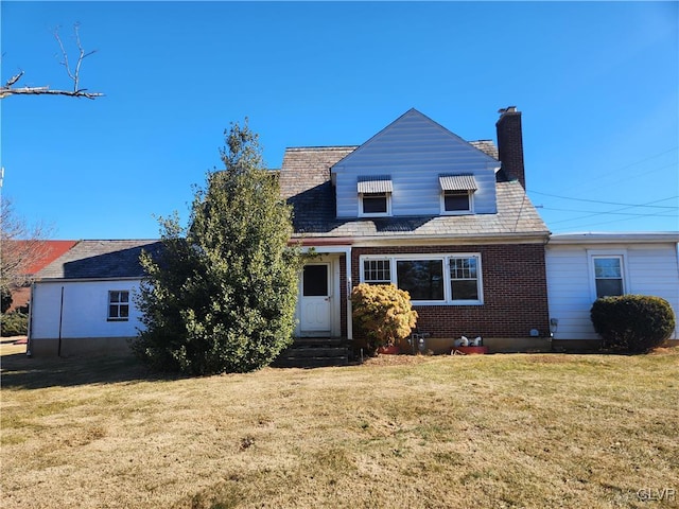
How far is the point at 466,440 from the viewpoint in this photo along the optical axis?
16.4 ft

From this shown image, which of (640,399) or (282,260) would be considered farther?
(282,260)

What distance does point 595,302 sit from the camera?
1206 centimetres

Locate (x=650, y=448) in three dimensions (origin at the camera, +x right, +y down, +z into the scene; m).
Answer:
(3.42, 2.12, 4.68)

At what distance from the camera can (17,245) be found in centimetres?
2344

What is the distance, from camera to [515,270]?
41.5 feet

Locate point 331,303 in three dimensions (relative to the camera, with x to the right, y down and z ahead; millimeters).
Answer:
(-242, 1501, 12969)

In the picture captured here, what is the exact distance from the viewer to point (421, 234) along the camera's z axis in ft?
42.1

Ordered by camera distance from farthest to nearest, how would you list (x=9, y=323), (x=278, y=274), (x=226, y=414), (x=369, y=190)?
(x=9, y=323)
(x=369, y=190)
(x=278, y=274)
(x=226, y=414)

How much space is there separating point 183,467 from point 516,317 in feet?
34.4

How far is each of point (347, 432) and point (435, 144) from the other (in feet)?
37.1

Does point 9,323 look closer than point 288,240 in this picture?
No

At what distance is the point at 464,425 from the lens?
551 centimetres

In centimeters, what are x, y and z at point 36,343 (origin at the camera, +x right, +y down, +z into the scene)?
(-1168, 342, 1644)

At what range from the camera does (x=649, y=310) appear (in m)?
11.1

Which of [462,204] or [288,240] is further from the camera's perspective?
[462,204]

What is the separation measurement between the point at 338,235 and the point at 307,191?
3.08 metres

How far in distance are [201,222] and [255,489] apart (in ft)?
24.2

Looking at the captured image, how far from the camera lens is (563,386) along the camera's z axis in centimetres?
740

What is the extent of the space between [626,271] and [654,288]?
2.93ft

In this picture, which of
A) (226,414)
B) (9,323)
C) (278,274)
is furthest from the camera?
(9,323)

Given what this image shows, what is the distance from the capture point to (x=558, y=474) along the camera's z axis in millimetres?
4094

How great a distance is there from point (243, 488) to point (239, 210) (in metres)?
7.46
